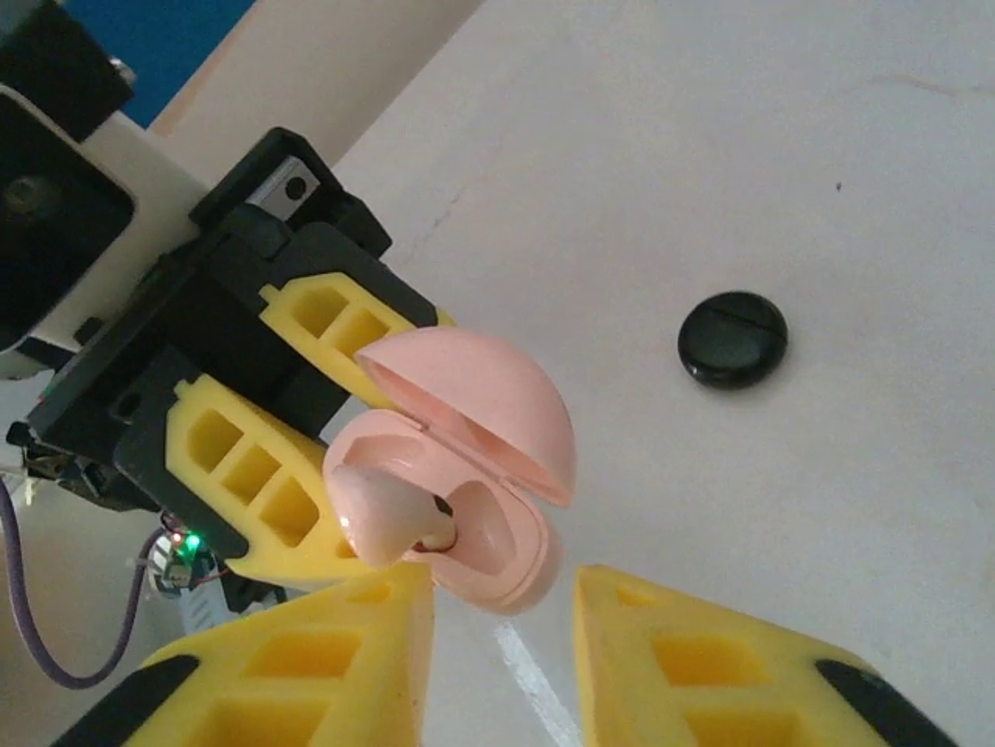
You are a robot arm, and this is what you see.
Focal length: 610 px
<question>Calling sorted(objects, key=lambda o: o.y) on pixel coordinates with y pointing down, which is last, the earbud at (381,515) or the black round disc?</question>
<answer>the earbud</answer>
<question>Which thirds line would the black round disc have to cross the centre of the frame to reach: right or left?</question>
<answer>left</answer>
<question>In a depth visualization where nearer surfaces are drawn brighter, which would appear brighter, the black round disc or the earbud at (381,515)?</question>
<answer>the earbud</answer>
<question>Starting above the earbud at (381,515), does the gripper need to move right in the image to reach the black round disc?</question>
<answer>yes</answer>
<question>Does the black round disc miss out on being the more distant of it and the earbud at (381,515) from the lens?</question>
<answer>no</answer>
